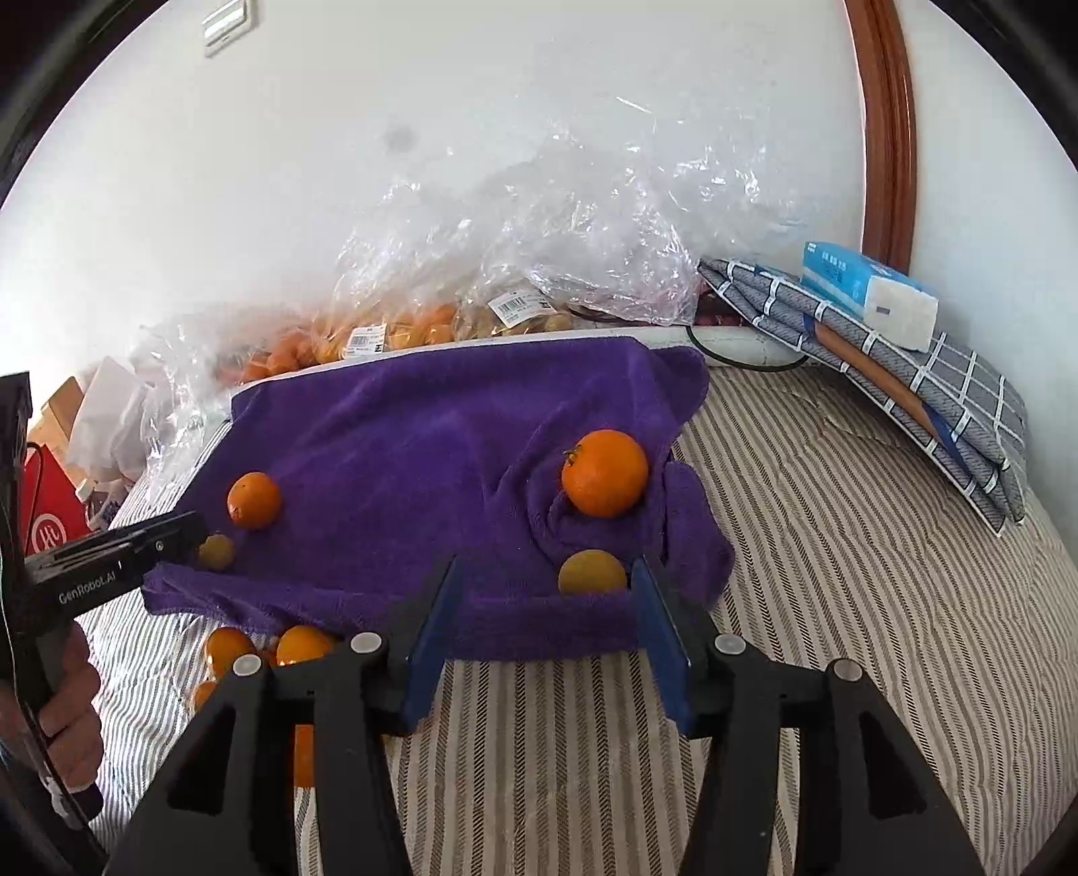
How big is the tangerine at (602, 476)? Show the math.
True size: about 4.2 cm
Endpoints: (572, 502), (639, 445)
Size in the image = sqrt((639 - 572)^2 + (502 - 445)^2) = 88 px
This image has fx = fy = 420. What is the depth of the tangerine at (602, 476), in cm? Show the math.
Distance = focal length * true size / size in the image = 420 * 4.2 / 88 = 20.0 cm
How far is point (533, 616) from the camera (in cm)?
14.3
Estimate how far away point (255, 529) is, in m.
0.22
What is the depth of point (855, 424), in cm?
24.5
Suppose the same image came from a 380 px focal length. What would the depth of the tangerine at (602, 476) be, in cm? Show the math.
Distance = focal length * true size / size in the image = 380 * 4.2 / 88 = 18.1 cm
